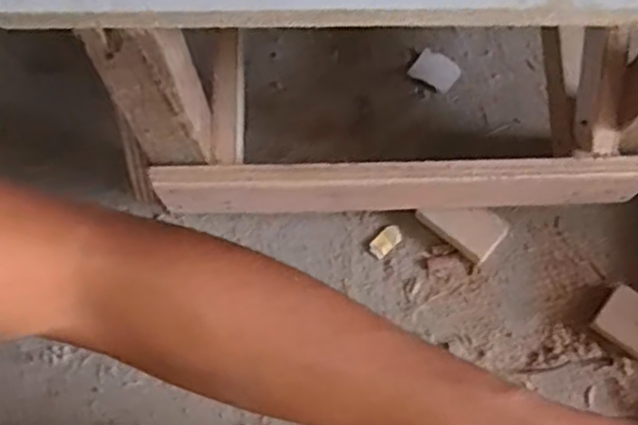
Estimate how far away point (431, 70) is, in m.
0.611
